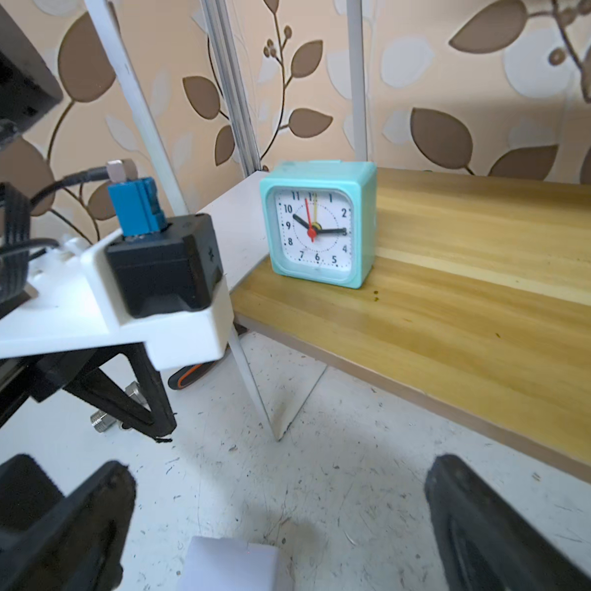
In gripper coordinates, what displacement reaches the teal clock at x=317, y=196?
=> 0.022 meters right, then 0.050 meters up, then 0.118 meters forward
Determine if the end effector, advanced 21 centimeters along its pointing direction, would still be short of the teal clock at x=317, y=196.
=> no
